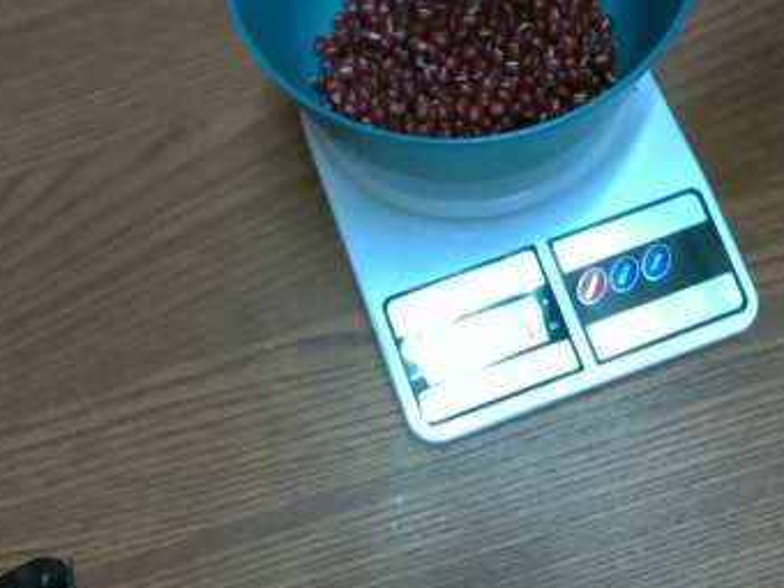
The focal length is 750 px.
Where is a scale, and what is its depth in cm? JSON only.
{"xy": [549, 282], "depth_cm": 30.8}
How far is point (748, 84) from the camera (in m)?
0.351
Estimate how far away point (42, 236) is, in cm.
35.0
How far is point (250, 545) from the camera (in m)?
0.305
